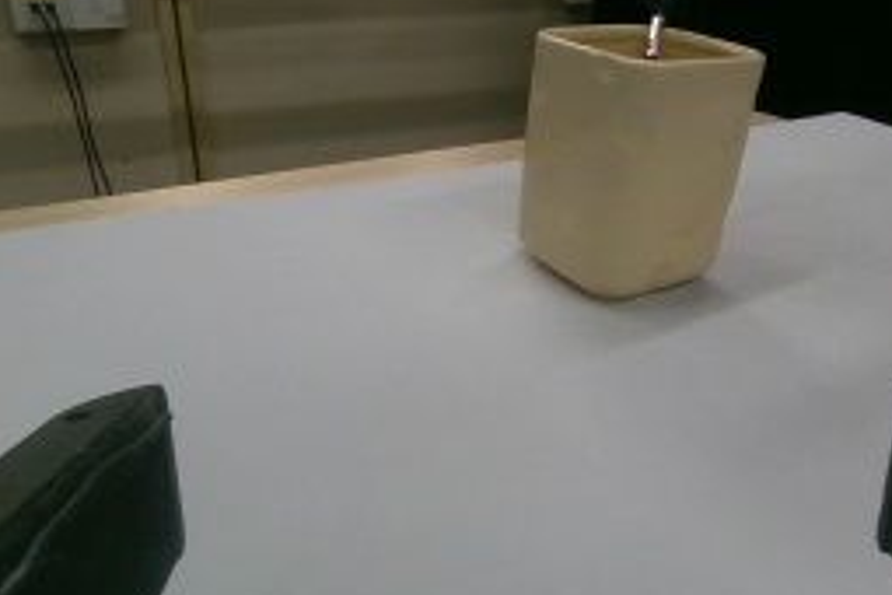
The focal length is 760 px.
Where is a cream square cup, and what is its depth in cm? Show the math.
Position in the image: (638, 124)
Opposite edges: (616, 295), (649, 62)
Span in the image = sqrt((649 - 616)**2 + (295 - 62)**2) = 235 px
Real span ~ 10.1 cm
Distance = focal length * real span / span in the image = 760 * 10.1 / 235 = 32.7 cm
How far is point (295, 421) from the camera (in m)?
0.271
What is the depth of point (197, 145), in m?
1.489
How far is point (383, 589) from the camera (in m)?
0.211
